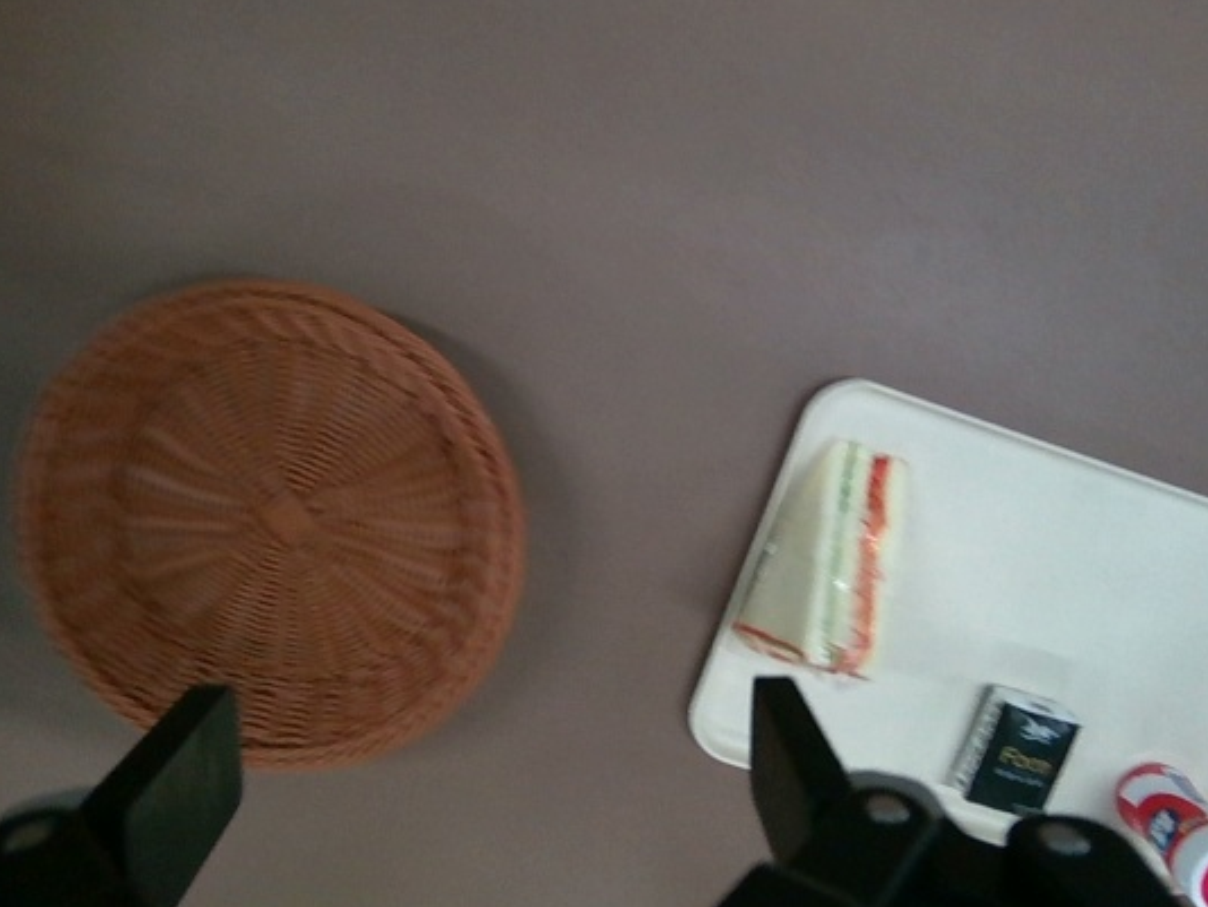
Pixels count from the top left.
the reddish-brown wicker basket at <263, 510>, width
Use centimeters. around 29.3 centimeters
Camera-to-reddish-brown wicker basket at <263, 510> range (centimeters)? around 54.3 centimeters
